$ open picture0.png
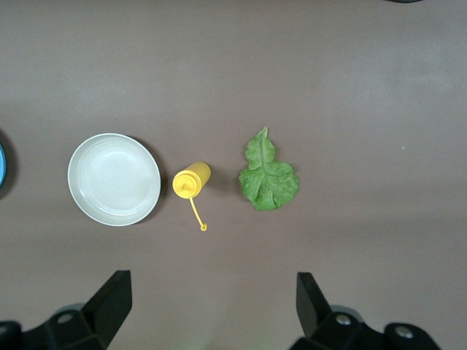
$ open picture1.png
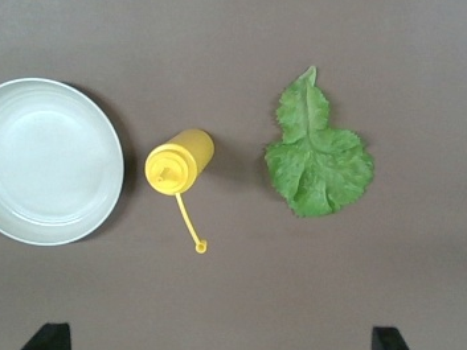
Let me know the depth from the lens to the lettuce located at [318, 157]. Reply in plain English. The lettuce located at [318, 157] lies at roughly 57.6 centimeters from the camera.
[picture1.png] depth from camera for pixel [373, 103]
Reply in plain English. The range from the camera to pixel [373, 103] is 57.5 centimeters.
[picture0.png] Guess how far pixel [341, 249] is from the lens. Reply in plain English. The estimated depth of pixel [341, 249] from the camera is 61.6 centimeters.
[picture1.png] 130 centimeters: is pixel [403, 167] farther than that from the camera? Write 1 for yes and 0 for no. 0
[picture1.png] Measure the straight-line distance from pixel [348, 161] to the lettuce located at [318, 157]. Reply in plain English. From pixel [348, 161] to the lettuce located at [318, 157] it is 3.5 centimeters.
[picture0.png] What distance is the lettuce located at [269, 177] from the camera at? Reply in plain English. The range from the camera to the lettuce located at [269, 177] is 57.7 centimeters.
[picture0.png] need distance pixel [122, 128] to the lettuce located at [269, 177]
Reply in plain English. Going straight from pixel [122, 128] to the lettuce located at [269, 177] covers 32.4 centimeters.
